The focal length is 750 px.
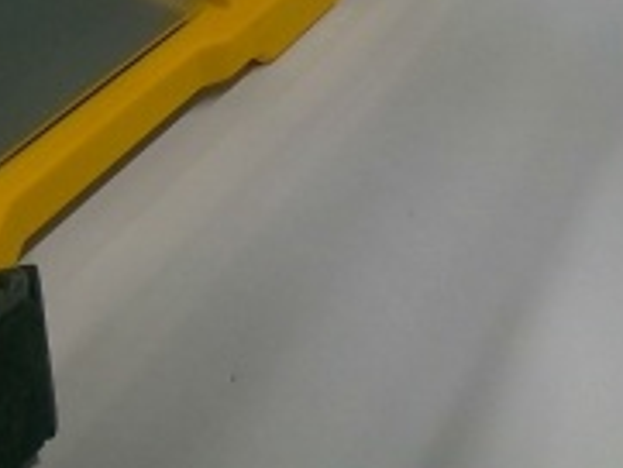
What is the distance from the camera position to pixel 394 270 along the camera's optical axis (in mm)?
203

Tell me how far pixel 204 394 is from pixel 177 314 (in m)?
0.024

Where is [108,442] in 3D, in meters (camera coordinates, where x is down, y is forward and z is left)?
(0.046, 0.168, 0.045)

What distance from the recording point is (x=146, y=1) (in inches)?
8.34

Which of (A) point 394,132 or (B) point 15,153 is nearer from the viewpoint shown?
(B) point 15,153

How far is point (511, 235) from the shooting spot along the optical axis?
0.698ft

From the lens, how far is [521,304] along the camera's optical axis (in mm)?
197

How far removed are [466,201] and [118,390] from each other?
0.366ft

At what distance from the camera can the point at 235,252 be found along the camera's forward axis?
0.672ft

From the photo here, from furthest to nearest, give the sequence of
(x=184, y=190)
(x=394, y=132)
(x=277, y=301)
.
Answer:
(x=394, y=132) → (x=184, y=190) → (x=277, y=301)

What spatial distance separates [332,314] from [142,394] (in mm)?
51

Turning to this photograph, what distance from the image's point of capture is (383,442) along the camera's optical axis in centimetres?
17.0

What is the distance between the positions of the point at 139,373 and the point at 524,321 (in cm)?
9.8

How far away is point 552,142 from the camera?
23.9cm

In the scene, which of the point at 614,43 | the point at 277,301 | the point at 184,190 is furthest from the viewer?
the point at 614,43

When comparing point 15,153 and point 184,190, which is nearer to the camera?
point 15,153

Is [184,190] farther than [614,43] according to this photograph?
No

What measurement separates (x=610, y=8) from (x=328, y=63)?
0.120 m

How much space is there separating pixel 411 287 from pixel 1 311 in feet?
0.442

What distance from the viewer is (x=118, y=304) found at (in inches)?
7.58

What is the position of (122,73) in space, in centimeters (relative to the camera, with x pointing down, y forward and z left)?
(-4.5, 21.4, 5.3)

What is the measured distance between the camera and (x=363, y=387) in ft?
0.587

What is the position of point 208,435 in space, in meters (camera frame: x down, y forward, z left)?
(0.046, 0.170, 0.023)
